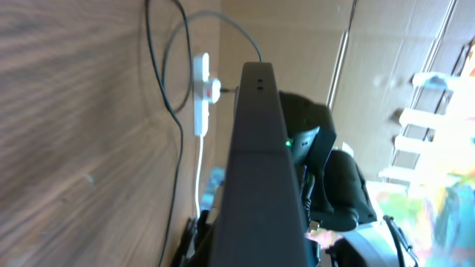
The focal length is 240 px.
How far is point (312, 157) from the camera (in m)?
0.23
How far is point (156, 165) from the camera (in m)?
0.39
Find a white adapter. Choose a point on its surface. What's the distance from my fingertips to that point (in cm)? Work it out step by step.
Where the fingertips would meet: at (235, 219), depth ~ 9.5 cm
White adapter: at (206, 86), depth ~ 56.1 cm
Forward = object depth - fingertip depth = 56.1 - 9.5 = 46.6 cm
Right of the fingertips ~ -7.2 cm
Down from the fingertips ~ -14.4 cm
Total distance = sqrt(forward**2 + right**2 + down**2) = sqrt(46.6**2 + (-7.2)**2 + (-14.4)**2) = 49.3 cm
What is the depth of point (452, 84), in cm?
86.6
